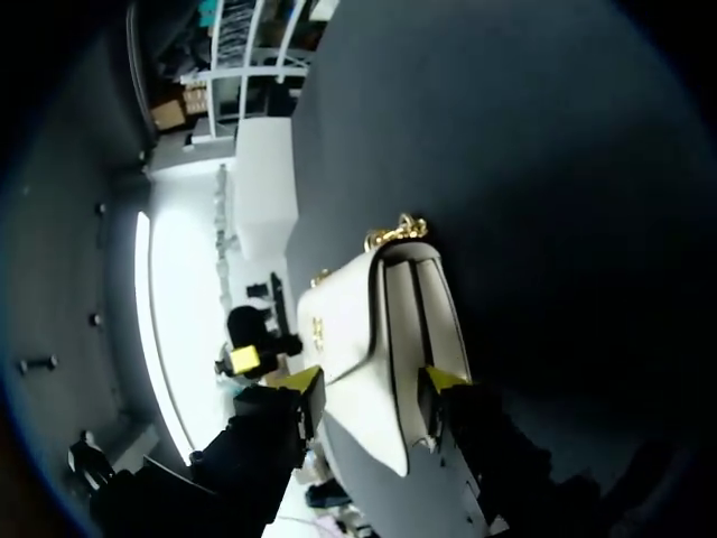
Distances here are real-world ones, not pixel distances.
Query: distance from the point at [449, 409] to the point at [194, 219]? Use a full sentence.
Result: The distance of the point at [449, 409] from the point at [194, 219] is about 313 centimeters.
Query: Range to the point at [205, 266]? Use a full sentence.
Result: The picture puts the point at [205, 266] at a depth of 216 centimeters.
Query: For this photo, is the point at [449, 409] or the point at [233, 113] closer to the camera? Use a full sentence.
Result: Checking the point at [449, 409] against the point at [233, 113], the one with less depth is the point at [449, 409].
Query: How far into the scene is the point at [308, 332], counting from the camera? Use a full sentence.
Result: The distance from the camera to the point at [308, 332] is 22 centimeters.
Query: Which has more distance from the camera: the point at [484, 223] or the point at [194, 219]? Use a full sentence.
Result: Of the pair the point at [194, 219] and the point at [484, 223], the one farther out is the point at [194, 219].
